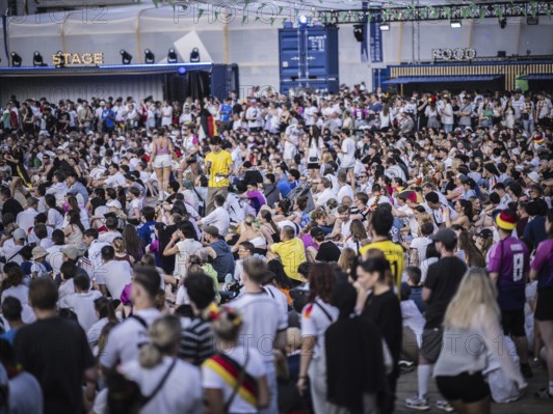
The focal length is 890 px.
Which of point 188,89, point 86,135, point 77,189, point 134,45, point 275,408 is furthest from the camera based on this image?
point 134,45

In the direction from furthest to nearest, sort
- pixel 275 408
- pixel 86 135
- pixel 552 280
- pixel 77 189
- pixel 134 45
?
pixel 134 45 > pixel 86 135 > pixel 77 189 > pixel 552 280 > pixel 275 408

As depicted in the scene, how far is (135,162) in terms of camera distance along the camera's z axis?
20512 millimetres

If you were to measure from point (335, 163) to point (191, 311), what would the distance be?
1237 centimetres

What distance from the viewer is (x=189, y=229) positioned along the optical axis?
11053 mm

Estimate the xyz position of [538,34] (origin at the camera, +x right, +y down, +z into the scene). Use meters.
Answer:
(10.20, -6.70, 34.51)

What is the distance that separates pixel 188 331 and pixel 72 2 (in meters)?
40.9

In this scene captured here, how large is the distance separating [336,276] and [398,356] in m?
0.75

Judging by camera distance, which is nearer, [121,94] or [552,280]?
[552,280]

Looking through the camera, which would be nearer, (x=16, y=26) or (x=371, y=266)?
(x=371, y=266)

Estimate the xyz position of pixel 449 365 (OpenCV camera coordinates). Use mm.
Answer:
(1168, 1073, 5994)

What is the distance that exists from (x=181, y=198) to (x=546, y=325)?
25.1 feet

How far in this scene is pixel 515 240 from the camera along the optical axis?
25.6 feet

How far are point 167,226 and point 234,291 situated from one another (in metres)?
2.48

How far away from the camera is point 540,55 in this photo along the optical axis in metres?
34.0

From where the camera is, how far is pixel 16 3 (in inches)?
1689

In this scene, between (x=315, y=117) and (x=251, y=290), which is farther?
(x=315, y=117)

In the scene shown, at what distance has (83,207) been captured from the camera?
1507 cm

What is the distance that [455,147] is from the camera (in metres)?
19.7

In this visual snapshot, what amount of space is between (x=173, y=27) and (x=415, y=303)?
29814 mm

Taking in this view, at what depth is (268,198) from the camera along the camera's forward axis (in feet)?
52.6

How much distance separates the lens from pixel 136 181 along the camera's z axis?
17.0m

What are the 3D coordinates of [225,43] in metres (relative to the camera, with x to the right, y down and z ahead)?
(-2.12, -6.76, 36.53)
